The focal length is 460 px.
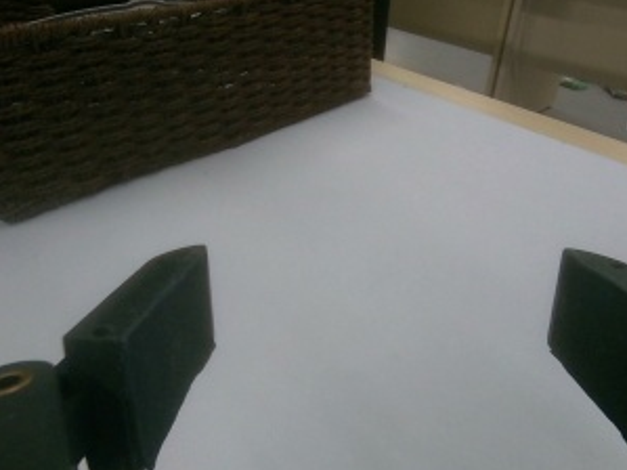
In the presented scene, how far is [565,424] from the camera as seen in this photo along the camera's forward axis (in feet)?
0.657

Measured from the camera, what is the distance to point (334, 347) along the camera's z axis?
24.0 cm

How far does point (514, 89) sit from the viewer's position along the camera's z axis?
69.79 inches

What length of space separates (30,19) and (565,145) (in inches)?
22.03

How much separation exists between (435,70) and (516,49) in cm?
66.2

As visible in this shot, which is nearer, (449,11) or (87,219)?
(87,219)

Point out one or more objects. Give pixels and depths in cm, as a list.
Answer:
- basket (156, 82): 35.5 cm

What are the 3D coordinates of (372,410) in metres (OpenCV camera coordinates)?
(0.028, 0.082, 0.210)

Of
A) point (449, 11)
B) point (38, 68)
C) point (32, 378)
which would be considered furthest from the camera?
point (449, 11)

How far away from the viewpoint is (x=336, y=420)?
20.7cm

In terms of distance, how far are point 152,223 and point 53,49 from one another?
0.127 m

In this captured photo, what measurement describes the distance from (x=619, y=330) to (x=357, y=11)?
17.39 inches

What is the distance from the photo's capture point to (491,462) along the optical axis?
0.189 meters

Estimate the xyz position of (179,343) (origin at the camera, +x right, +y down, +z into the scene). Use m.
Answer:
(-0.024, 0.019, 0.082)

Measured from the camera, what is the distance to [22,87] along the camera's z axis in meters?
0.302

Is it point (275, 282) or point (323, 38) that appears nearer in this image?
point (275, 282)

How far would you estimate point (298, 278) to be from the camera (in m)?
0.282

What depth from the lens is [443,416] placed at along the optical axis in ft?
0.676
